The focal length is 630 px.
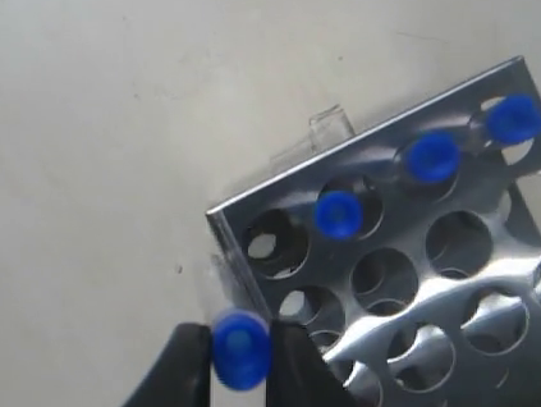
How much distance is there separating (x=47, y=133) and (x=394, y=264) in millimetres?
158

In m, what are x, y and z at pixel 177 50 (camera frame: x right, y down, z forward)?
(-0.040, -0.066, 0.271)

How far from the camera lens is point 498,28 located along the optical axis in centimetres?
28.5

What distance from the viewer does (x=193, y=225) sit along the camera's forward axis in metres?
0.274

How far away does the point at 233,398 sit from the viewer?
0.907 ft

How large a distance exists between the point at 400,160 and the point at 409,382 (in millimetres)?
69

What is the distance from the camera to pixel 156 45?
0.270 m

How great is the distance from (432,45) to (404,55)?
0.013 meters

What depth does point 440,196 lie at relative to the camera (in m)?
0.196

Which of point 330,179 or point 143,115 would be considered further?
point 143,115

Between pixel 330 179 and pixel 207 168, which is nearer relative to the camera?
pixel 330 179

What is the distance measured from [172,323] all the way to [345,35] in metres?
0.147

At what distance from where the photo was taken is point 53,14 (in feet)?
0.873

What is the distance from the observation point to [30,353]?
26.9cm

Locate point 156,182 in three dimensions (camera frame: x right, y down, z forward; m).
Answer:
(-0.050, -0.009, 0.272)

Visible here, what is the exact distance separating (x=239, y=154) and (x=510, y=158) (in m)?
0.117

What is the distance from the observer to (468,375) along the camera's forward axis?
201 millimetres

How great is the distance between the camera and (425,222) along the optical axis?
19.6 centimetres

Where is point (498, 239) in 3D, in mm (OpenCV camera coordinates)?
(70, 11, 198)

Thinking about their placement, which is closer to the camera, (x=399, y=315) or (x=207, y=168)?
(x=399, y=315)
